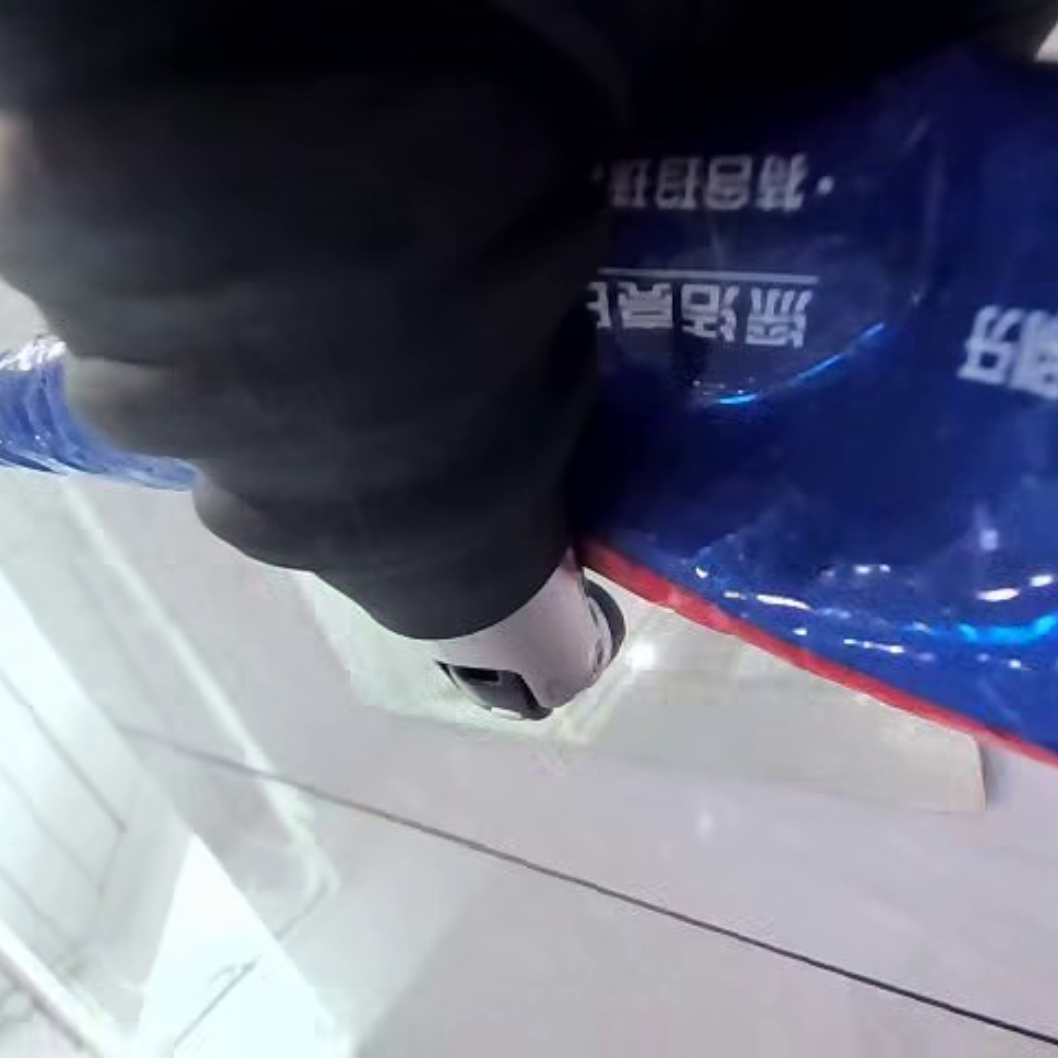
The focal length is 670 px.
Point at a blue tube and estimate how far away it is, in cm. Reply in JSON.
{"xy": [931, 419], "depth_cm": 6.7}
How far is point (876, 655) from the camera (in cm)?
7.1
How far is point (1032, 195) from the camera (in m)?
0.054
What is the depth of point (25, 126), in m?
0.040
